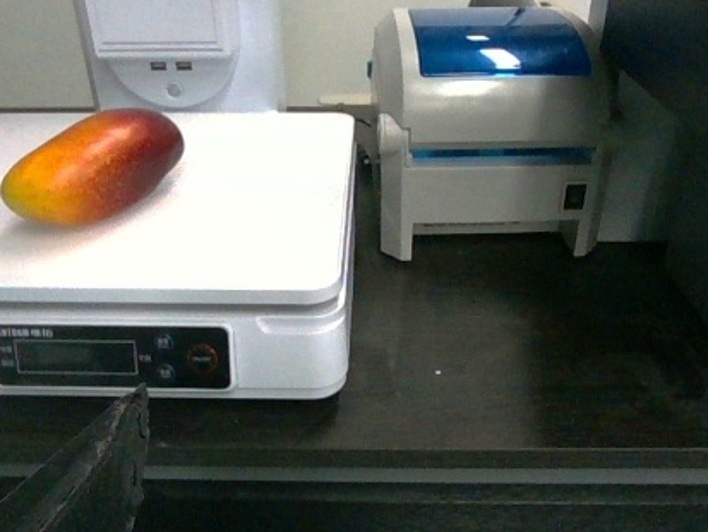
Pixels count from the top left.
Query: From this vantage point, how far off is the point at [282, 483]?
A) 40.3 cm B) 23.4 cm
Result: A)
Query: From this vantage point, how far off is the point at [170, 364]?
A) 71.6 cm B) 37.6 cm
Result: B)
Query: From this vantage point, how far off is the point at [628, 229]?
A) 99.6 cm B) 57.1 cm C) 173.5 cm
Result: B)
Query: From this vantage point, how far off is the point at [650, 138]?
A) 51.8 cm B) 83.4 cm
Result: A)
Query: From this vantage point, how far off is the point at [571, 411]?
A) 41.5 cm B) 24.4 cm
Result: A)
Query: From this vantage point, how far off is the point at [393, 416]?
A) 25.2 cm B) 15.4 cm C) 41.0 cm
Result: C)
